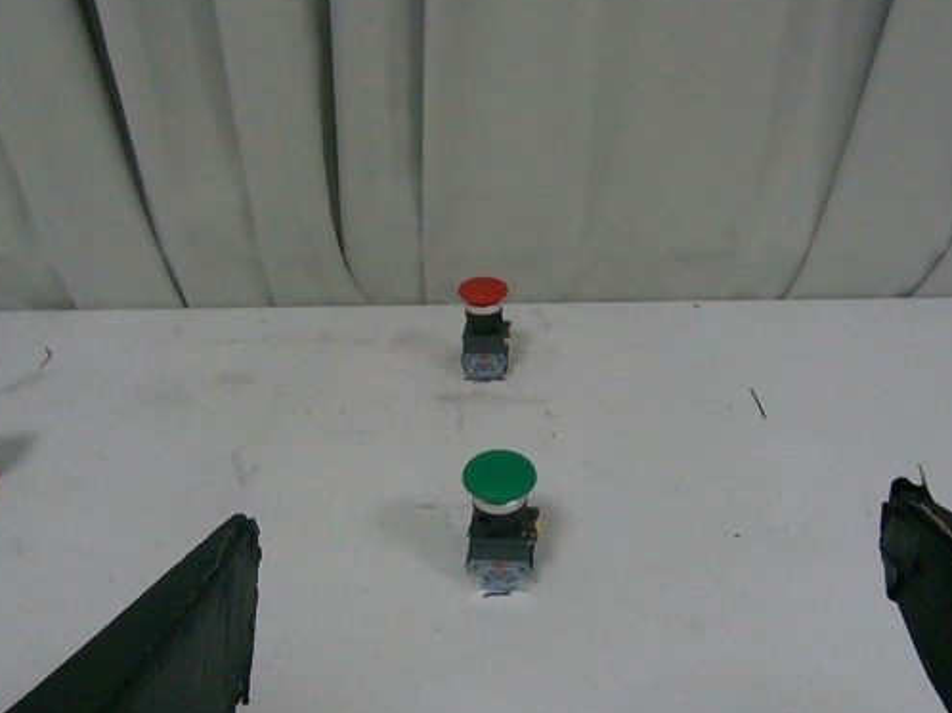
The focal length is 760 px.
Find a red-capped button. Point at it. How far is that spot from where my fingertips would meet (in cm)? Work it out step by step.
Where the fingertips would meet: pixel (537, 518), depth ≈ 10.0 cm
Red-capped button: pixel (482, 291), depth ≈ 56.8 cm
Forward = object depth - fingertip depth = 56.8 - 10.0 = 46.8 cm
Right of the fingertips ≈ -0.4 cm
Down from the fingertips ≈ -6.4 cm
Straight-line distance = sqrt(forward^2 + right^2 + down^2) = sqrt(46.8^2 + (-0.4)^2 + (-6.4)^2) = 47.2 cm
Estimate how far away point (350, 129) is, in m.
0.591
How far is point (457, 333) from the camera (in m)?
0.661
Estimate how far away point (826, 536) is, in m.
0.445
